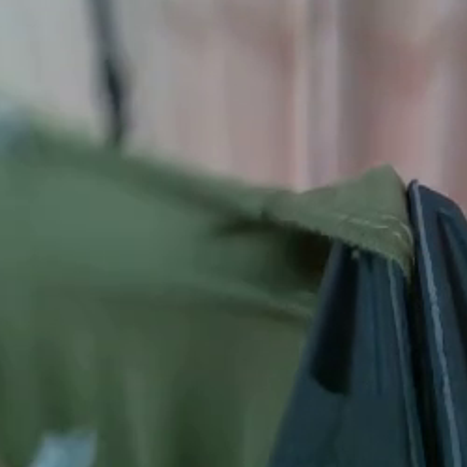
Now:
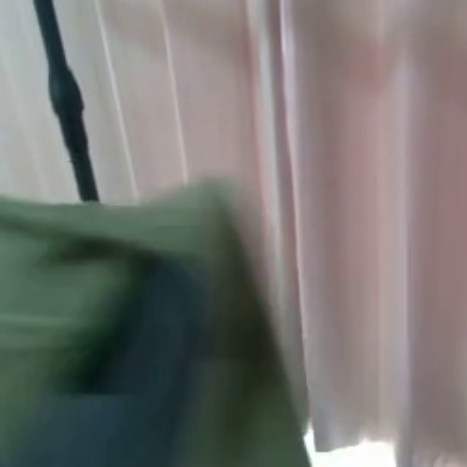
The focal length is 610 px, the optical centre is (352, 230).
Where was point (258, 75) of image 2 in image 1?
[298, 76]
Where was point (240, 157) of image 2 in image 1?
[274, 155]
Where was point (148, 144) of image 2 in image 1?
[186, 138]
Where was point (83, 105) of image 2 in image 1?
[130, 91]
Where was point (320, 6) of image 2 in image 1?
[362, 11]
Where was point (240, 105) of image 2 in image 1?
[278, 104]
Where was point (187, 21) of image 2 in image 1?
[233, 20]
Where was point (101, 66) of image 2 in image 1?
[147, 59]
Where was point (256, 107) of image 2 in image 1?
[294, 106]
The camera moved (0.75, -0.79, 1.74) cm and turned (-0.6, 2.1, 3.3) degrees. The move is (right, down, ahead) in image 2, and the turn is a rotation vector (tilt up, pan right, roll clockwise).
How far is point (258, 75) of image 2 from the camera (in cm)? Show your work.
Match in image 1: (298, 76)
Lens distortion: small
Corrected for the turn = (298, 76) rotated by (0.6, -2.1, -3.3) degrees = (266, 73)
Disparity in x = 266 - 258 = 8 px, too small to triangulate
Depth ≈ 83.6 cm
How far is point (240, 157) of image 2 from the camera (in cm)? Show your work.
Match in image 1: (274, 155)
Lens distortion: small
Corrected for the turn = (274, 155) rotated by (0.6, -2.1, -3.3) degrees = (247, 153)
Disparity in x = 247 - 240 = 7 px, too small to triangulate
Depth ≈ 90.4 cm
